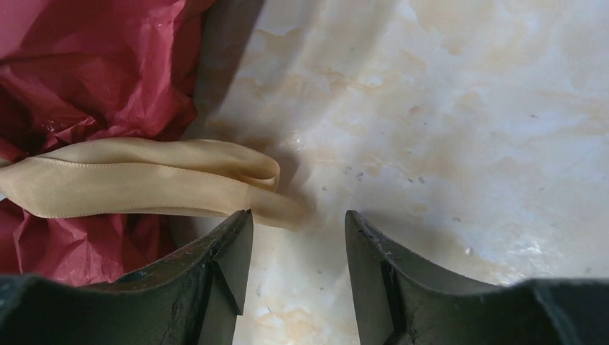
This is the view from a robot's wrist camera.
**What distance is point (587, 321) from the camera at? Roughly is fine. Spell it out.**
thirty-one millimetres

**What is the depth value of point (457, 100)? Roughly is fine. Spell it out.**
one hundred thirty-three millimetres

**Tell me: point (253, 62) or point (93, 129), which is nearer the camera?**
point (93, 129)

**What's the depth to point (179, 82)? Roughly is fine. Spell it out.**
one hundred twenty-six millimetres

**What's the distance to point (549, 184) from the camera position? Roughly is fine. Spell it out.**
one hundred twenty-one millimetres

